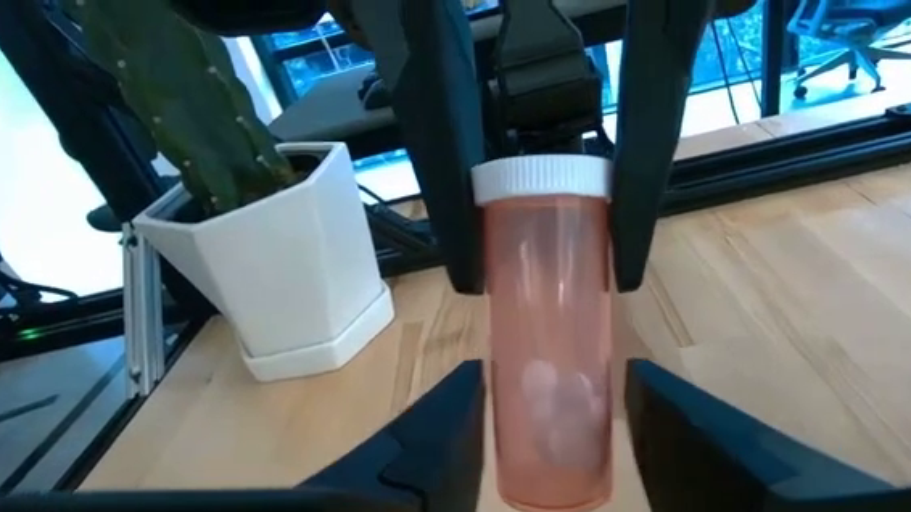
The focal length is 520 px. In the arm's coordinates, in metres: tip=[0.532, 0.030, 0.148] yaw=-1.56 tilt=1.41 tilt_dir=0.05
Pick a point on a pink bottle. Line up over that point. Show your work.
Pink bottle: pixel (544, 345)
Going straight down, the gripper lands at: (565, 378)
Gap right in the picture: about -0.002 m
Gap up in the picture: about -0.008 m (as if seen from straight overhead; perspective puts the point's pixel above the landing spot)
Picture right, in the arm's axes = (cos(yaw), sin(yaw)) = (cos(-1.56), sin(-1.56)) = (0.011, -1.000)
Picture up, in the arm's axes = (-sin(yaw), cos(yaw)) = (1.000, 0.011)
Move = gap right * picture right + gap up * picture up = -0.002 * (0.011, -1.000) + (-0.008) * (1.000, 0.011) = (-0.008, 0.002) m
Target = tip + move = (0.532, 0.030) + (-0.008, 0.002) = (0.524, 0.032) m
Distance to move = sqrt((-0.008)^2 + 0.002^2) = 0.008 m
Lined up to begin with (within 0.02 m)? 0.008 < 0.02, so yes
